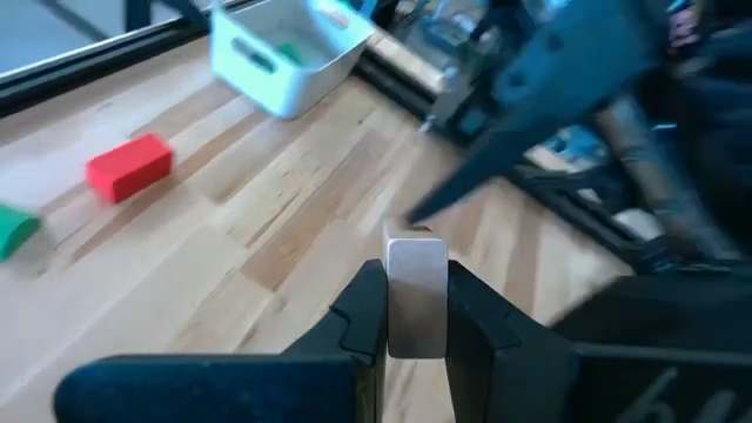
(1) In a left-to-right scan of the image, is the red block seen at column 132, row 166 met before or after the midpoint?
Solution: before
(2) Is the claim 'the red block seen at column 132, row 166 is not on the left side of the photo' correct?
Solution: no
